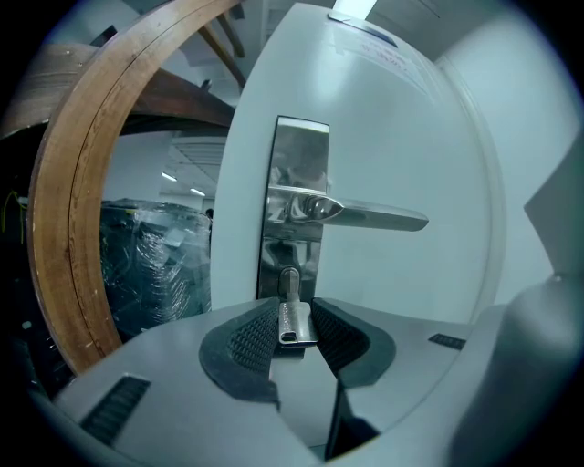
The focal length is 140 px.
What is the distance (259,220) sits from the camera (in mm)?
144

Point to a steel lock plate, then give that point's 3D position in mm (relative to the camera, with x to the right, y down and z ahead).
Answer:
(296, 182), at (3, -53, 143)

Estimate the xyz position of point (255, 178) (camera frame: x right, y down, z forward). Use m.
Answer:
(-0.042, -0.059, 0.142)

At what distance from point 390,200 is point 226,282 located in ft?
0.775

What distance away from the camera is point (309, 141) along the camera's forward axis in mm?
145

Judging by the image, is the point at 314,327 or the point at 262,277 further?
the point at 262,277

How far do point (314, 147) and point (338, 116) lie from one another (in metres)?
0.074

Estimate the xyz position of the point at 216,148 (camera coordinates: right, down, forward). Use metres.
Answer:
(-1.466, -1.606, 2.194)

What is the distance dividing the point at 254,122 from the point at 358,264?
8.75 inches

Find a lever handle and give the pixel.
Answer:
(365, 217)

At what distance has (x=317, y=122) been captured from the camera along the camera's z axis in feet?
0.488

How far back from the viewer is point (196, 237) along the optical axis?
728 mm

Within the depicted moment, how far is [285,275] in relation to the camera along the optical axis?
0.144m

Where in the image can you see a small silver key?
[294, 321]

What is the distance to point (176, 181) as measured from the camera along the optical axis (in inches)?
141.11

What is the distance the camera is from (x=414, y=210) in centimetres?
17.5

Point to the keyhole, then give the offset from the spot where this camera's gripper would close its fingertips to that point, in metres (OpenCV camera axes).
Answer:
(289, 280), offset (-0.012, 0.000, 0.036)

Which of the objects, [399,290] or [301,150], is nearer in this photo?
[301,150]

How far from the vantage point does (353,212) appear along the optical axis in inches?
4.20

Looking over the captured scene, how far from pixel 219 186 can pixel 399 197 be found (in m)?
0.239
